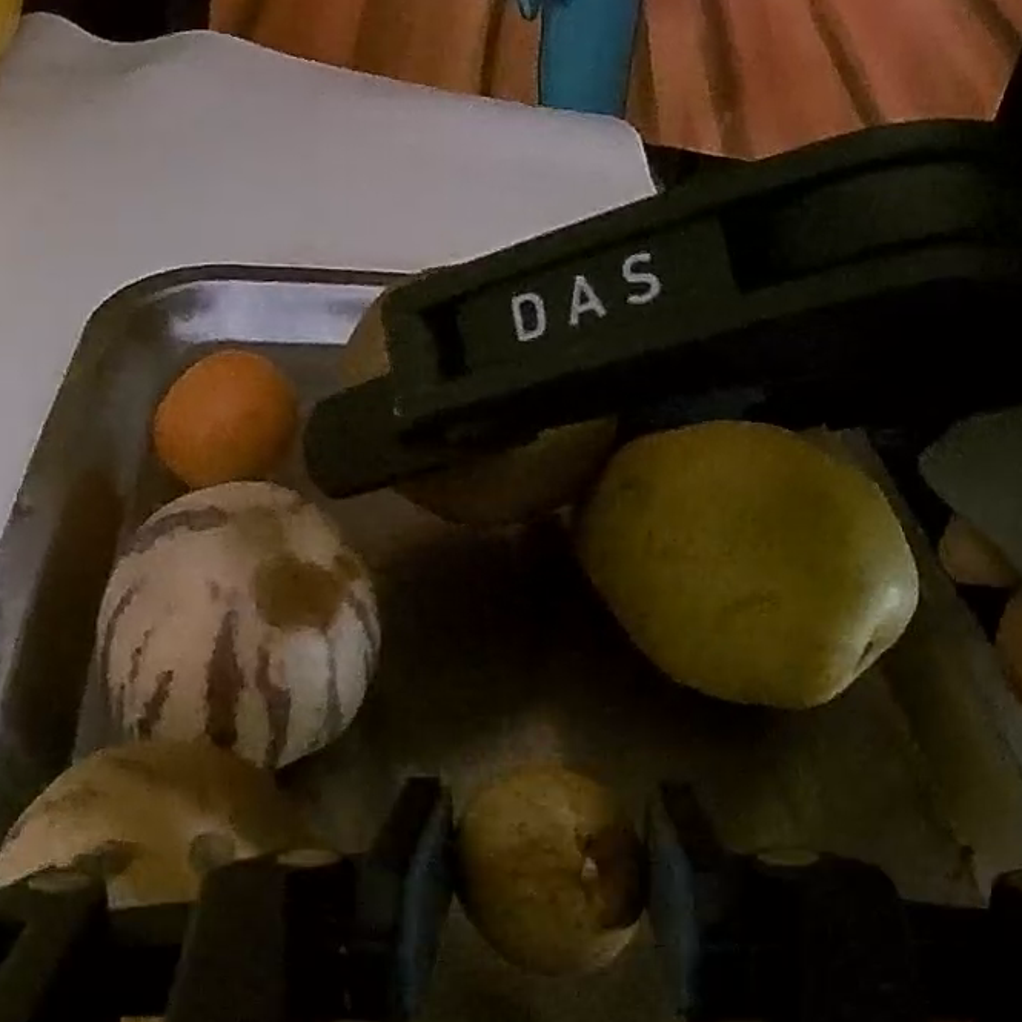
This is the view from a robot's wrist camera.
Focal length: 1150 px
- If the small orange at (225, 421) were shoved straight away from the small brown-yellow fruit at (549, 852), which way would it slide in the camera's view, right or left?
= left
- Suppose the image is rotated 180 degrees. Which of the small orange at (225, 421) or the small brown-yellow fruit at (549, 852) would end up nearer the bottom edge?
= the small orange
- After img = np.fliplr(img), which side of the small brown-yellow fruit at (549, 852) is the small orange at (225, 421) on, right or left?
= right
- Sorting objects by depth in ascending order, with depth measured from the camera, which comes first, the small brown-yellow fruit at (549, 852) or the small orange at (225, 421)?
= the small brown-yellow fruit
